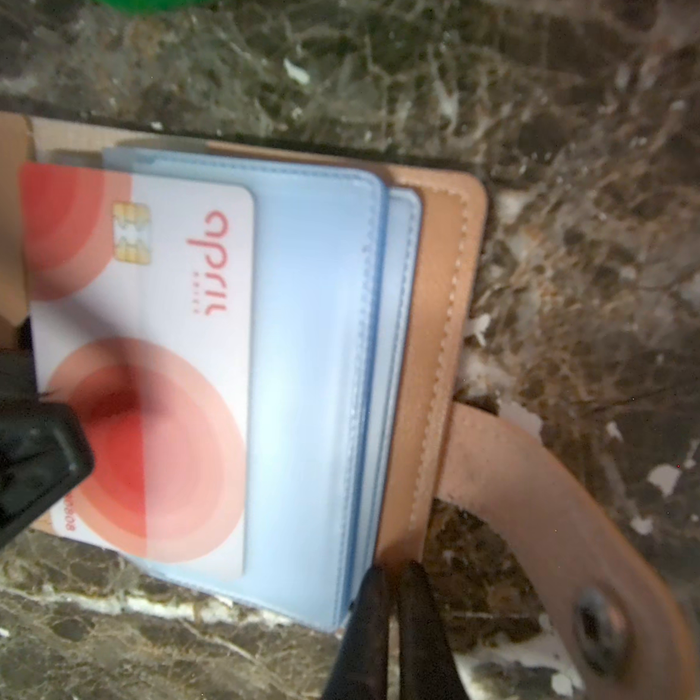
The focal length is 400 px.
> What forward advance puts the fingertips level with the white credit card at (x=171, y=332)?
13 mm.
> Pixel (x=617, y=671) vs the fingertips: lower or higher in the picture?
Lower.
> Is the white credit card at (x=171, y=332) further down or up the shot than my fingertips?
Up.
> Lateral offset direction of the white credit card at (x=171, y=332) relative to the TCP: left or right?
Left.
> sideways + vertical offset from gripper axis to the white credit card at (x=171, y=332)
Left by 46 mm / up by 55 mm.
